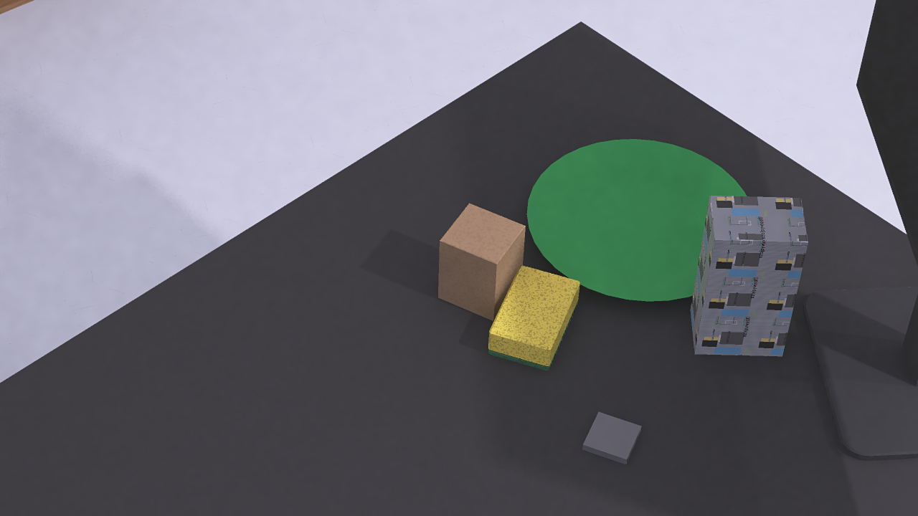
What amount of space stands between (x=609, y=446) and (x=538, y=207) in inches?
12.79

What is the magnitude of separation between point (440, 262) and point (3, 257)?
1426 millimetres

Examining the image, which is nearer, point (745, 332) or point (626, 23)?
point (745, 332)

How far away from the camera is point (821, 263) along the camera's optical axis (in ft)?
6.761

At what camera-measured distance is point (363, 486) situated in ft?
6.037

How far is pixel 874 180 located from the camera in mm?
3373

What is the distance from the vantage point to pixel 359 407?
1907 millimetres

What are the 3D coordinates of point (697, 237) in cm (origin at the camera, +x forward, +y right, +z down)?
(207.7, 25.8, -2.2)

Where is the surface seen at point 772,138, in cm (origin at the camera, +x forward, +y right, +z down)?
(344.2, 56.2, -21.4)

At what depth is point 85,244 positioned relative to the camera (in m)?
3.216

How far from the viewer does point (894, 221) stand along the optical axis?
130.08 inches

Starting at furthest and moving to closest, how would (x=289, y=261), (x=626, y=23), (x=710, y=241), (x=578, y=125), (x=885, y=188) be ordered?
(x=626, y=23) > (x=885, y=188) > (x=578, y=125) > (x=289, y=261) > (x=710, y=241)

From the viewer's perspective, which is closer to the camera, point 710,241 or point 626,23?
point 710,241

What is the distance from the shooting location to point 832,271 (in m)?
2.052

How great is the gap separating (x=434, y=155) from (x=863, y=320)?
51.1 centimetres

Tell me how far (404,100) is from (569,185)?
1.403m

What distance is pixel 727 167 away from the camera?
2.160 meters
